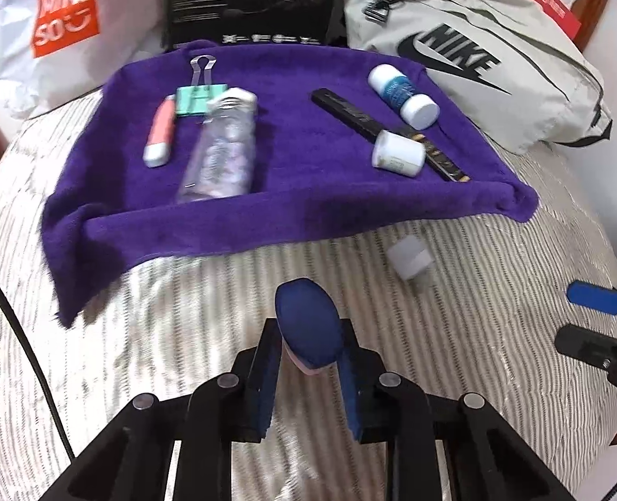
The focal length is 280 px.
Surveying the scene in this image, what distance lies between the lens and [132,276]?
144mm

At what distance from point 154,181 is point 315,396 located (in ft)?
0.563

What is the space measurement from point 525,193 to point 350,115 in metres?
0.168

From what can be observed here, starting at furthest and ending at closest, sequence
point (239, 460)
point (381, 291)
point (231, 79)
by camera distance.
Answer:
point (231, 79) → point (381, 291) → point (239, 460)

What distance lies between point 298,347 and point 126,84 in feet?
0.908

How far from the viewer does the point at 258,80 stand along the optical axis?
24.4cm

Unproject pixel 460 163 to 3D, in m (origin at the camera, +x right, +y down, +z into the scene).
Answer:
(0.143, -0.083, 0.228)

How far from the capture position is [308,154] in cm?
20.3

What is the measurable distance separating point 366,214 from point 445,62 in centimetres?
25.3

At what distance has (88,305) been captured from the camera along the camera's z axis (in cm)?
13.0

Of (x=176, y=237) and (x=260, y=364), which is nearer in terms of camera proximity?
(x=260, y=364)

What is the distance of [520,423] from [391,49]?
1.336 feet

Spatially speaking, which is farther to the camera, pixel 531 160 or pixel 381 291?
pixel 531 160

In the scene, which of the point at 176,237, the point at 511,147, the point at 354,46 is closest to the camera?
the point at 176,237

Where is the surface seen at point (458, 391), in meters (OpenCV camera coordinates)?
(0.093, 0.087, 0.139)

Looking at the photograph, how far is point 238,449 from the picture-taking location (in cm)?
11.1

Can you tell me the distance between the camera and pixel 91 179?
136 mm

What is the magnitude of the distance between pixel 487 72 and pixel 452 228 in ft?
0.700

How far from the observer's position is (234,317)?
0.144 meters

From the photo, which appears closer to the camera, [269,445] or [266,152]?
[269,445]

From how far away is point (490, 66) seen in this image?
21.8 cm

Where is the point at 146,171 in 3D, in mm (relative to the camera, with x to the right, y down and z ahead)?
(-119, -58, 175)

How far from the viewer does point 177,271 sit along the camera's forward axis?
15.1 cm
